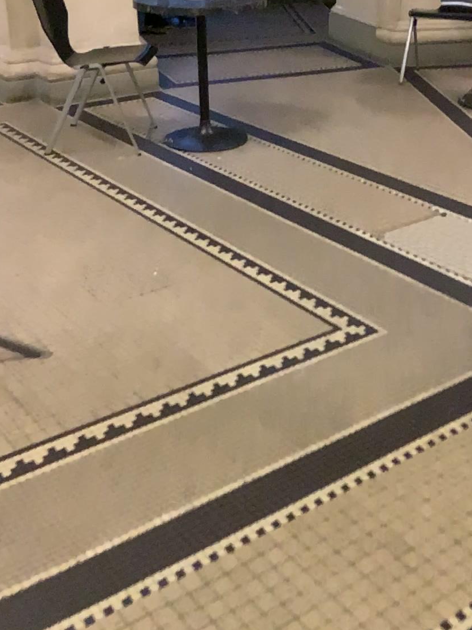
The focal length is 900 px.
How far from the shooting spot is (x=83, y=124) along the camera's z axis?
188 inches

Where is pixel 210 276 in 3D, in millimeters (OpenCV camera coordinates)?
(-88, -135, 3130)

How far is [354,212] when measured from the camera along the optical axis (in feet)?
11.8

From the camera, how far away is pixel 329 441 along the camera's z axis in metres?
2.27

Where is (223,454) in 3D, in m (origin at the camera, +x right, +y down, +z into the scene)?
(-0.03, 0.34, 2.25)

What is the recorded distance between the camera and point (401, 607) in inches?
70.2

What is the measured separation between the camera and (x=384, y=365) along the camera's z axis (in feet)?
8.48

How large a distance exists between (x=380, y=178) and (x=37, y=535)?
2453 mm

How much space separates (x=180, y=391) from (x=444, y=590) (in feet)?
3.12

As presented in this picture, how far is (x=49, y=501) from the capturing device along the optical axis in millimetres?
2102

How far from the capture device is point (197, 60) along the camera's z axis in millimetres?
4410

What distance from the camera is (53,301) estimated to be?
9.80ft

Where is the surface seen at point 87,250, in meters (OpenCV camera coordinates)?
(-0.55, -0.24, 3.35)

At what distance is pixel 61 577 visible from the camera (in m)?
1.89

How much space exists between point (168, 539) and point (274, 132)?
9.95 ft
